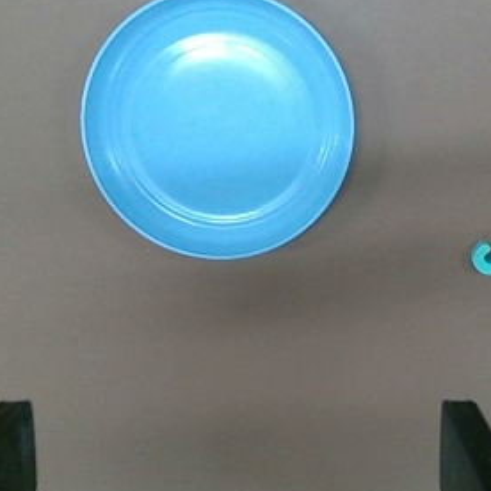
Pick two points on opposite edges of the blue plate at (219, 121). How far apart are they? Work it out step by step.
True span ≈ 19.8 cm
Edges: (80, 123), (354, 123)
Span in the image = 354 - 80 = 274 px
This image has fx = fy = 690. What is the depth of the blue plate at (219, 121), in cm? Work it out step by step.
Depth = focal length · true span / span in the image = 690 · 19.8 / 274 = 49.9 cm
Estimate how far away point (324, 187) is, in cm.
50.2
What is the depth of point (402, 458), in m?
0.56
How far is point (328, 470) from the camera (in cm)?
56.0
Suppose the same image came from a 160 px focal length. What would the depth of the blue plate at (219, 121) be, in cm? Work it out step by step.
Depth = focal length · true span / span in the image = 160 · 19.8 / 274 = 11.6 cm
